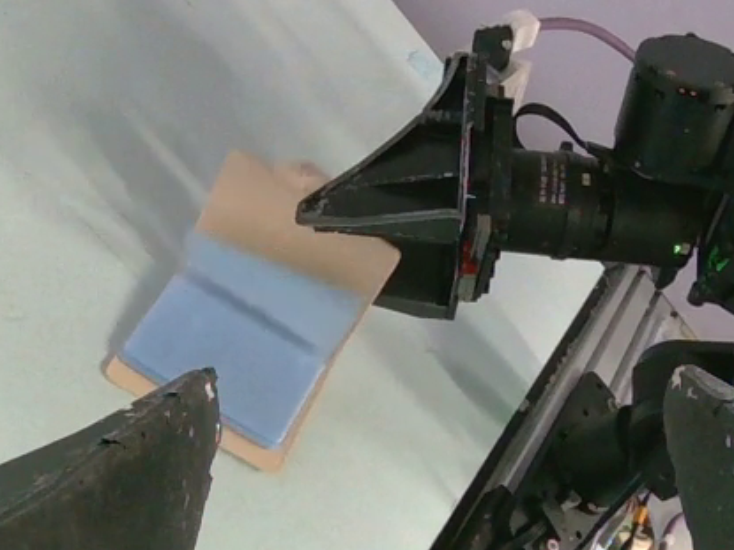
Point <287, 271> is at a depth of 42 cm.
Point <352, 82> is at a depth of 64 cm.
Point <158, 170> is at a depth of 48 cm.
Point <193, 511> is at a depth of 14 cm.
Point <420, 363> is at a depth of 53 cm.
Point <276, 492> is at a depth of 42 cm.
